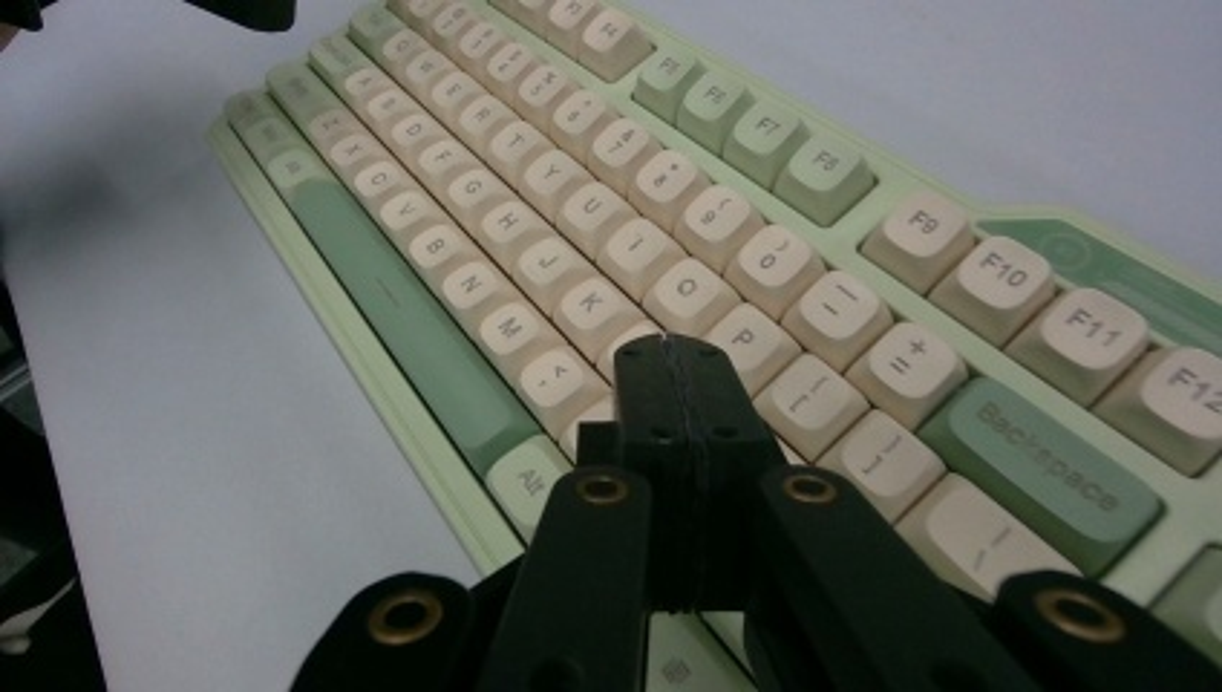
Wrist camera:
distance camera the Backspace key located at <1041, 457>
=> 11.2 centimetres
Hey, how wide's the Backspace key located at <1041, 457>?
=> 1.7 centimetres
